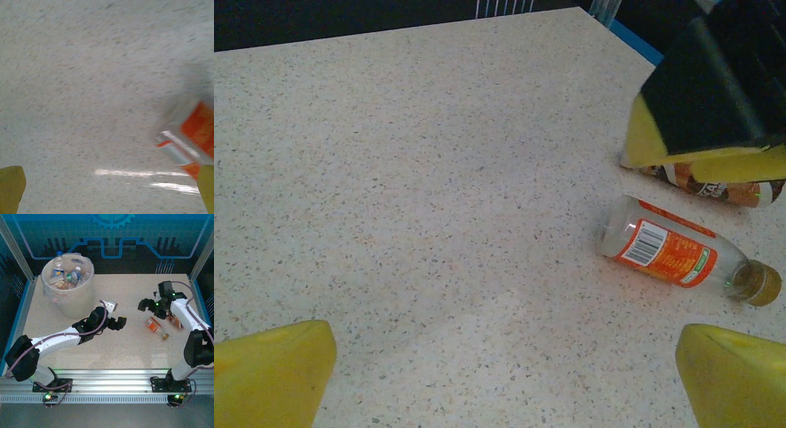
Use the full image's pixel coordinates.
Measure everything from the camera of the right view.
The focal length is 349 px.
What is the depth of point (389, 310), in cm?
26.9
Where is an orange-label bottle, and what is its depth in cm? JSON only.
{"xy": [665, 253], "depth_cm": 29.0}
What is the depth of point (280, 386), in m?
0.073
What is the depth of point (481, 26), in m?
0.547
